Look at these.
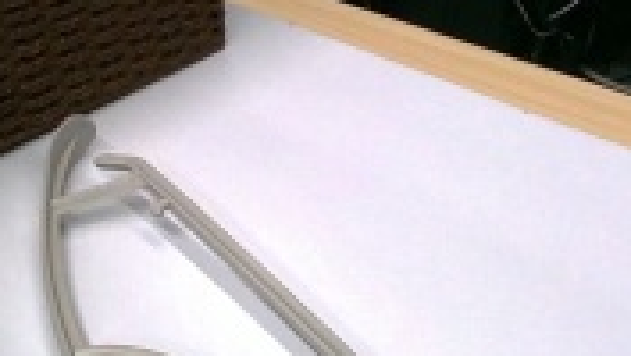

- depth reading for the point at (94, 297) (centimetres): 36.8
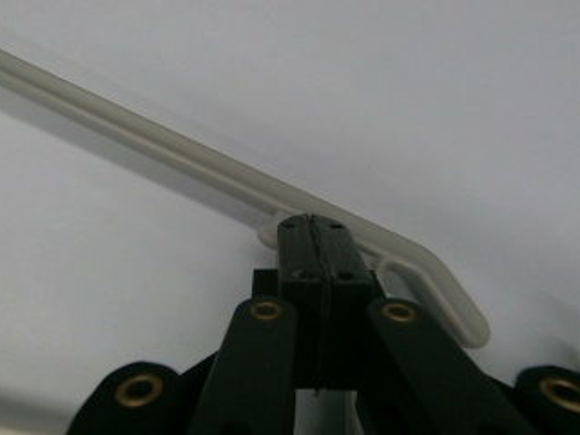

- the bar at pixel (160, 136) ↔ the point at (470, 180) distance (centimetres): 10.7
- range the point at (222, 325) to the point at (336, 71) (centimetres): 10.4
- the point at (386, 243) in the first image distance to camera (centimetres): 40.1
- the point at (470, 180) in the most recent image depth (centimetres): 13.9
